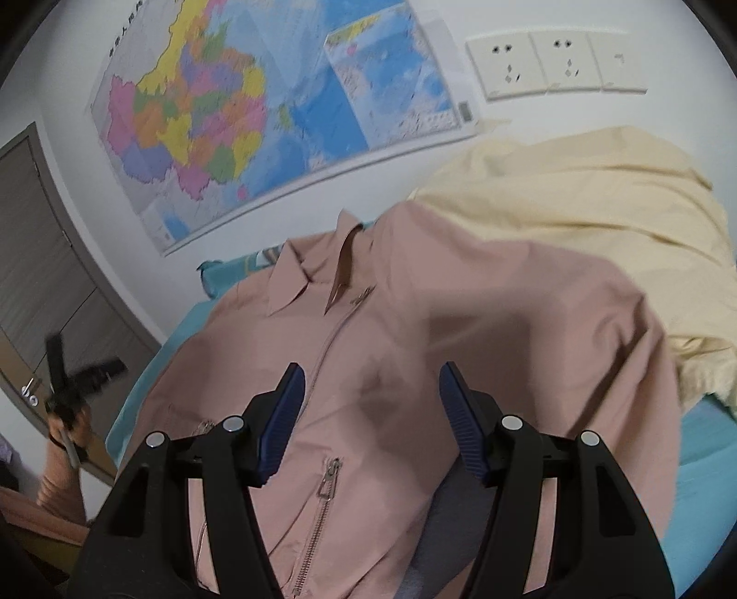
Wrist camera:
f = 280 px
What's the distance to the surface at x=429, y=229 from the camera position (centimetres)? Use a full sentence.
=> The distance from the camera to the surface at x=429, y=229 comes out to 25.1 cm.
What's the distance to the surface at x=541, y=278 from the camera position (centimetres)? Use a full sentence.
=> The distance from the camera to the surface at x=541, y=278 comes out to 18.5 cm.
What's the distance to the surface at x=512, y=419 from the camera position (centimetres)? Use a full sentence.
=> The distance from the camera to the surface at x=512, y=419 comes out to 7.6 cm.
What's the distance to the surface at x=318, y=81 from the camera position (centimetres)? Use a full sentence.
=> The distance from the camera to the surface at x=318, y=81 comes out to 29.5 cm.
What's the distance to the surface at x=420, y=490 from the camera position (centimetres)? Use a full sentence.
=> The distance from the camera to the surface at x=420, y=490 comes out to 16.5 cm.
